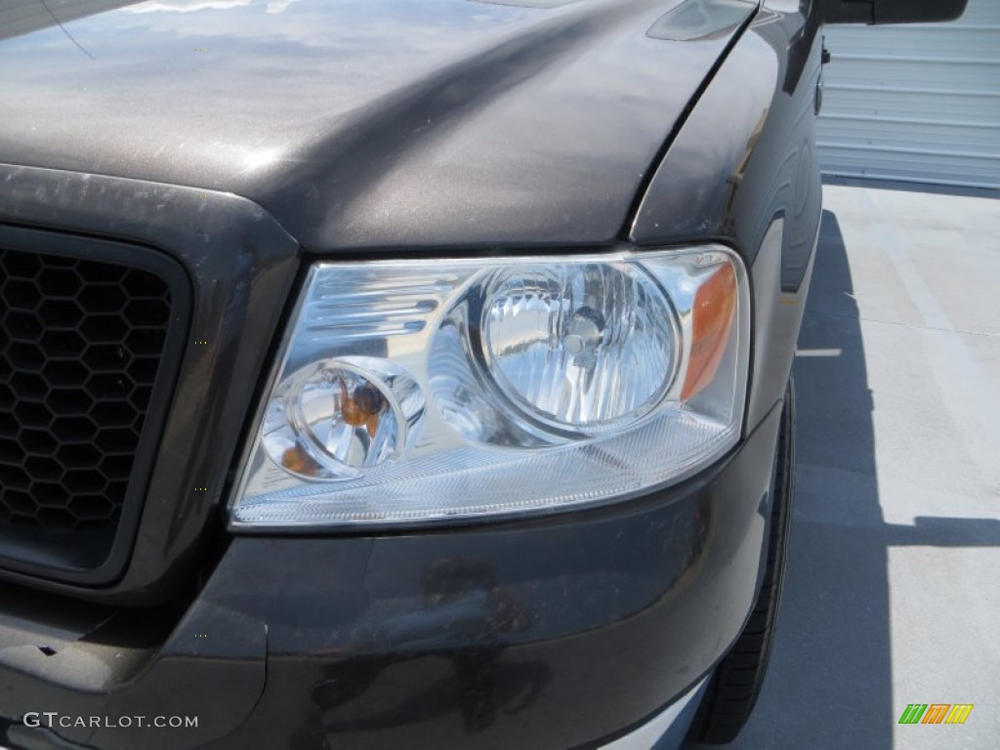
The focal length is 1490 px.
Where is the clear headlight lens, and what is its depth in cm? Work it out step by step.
Pixel: (495, 386)
Edges: (255, 438), (747, 338)
Apparent size = √((747 − 255)² + (438 − 338)²) = 502 px
Actual size ≈ 46.0 cm
Depth = focal length × actual size ÷ apparent size = 1490 × 46.0 ÷ 502 = 136.5 cm
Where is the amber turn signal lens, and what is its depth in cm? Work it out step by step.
Pixel: (710, 328)
Edges: (686, 400), (726, 262)
Apparent size = √((726 − 686)² + (400 − 262)²) = 144 px
Actual size ≈ 13.5 cm
Depth = focal length × actual size ÷ apparent size = 1490 × 13.5 ÷ 144 = 139.7 cm
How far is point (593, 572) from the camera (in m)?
1.301
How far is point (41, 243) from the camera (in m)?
1.349
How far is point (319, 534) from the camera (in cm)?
132.3
